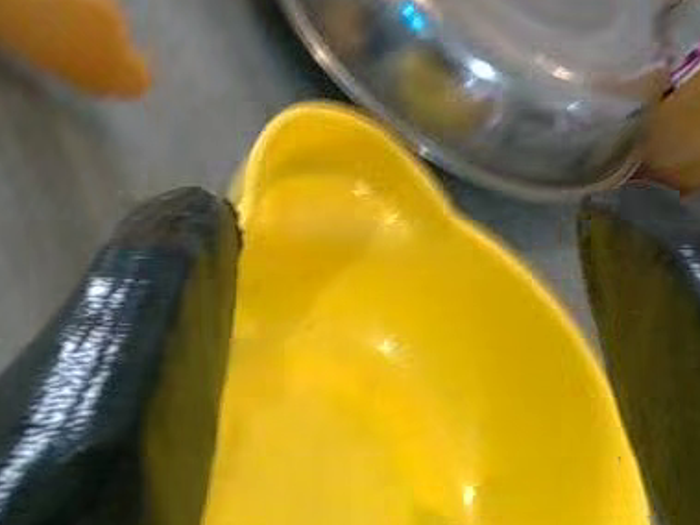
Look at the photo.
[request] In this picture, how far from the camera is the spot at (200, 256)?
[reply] 7.6 cm
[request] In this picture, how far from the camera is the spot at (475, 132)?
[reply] 21.6 cm
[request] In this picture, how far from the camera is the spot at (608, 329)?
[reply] 9.5 cm
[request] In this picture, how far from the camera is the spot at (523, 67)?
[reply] 21.4 cm
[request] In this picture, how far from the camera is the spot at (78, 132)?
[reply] 18.2 cm
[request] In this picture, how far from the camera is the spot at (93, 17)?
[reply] 16.0 cm
